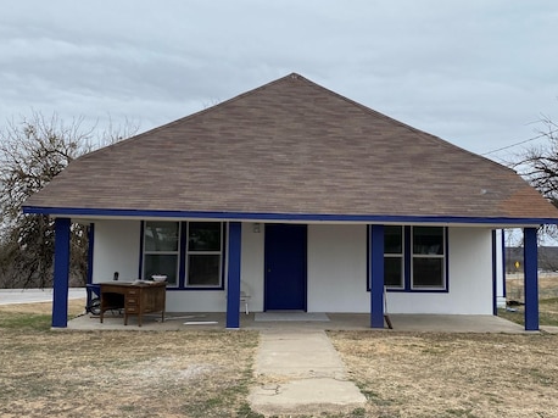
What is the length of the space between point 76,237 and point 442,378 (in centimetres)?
2216

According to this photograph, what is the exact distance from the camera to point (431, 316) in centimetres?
1377

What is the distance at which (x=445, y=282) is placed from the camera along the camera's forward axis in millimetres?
14103

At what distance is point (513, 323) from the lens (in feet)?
42.6

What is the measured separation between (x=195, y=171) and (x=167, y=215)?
1.81 m

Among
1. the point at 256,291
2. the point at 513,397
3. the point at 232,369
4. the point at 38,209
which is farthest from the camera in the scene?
the point at 256,291

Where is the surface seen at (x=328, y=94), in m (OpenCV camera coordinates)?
(1.37, -3.16, 15.88)

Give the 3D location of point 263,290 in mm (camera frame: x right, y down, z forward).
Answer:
(-365, 1996, 14147)

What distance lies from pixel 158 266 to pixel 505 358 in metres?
8.40

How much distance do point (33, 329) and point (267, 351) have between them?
552 cm

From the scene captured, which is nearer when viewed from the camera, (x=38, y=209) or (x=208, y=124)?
(x=38, y=209)

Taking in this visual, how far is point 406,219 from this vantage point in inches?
451

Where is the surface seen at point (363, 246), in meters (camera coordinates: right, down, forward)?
(2.09, 0.93, 14.09)

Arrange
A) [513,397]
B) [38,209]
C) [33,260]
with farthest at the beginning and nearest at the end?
[33,260]
[38,209]
[513,397]

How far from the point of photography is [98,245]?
47.0 ft

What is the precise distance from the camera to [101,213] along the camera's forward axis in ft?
37.4

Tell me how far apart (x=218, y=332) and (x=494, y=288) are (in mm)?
7272

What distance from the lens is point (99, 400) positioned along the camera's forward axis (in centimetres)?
639

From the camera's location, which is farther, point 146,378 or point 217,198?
point 217,198

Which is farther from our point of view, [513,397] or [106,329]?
[106,329]

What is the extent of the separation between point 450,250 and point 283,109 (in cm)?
567

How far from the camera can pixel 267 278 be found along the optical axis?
14167 millimetres

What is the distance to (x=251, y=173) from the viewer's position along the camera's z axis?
42.3ft
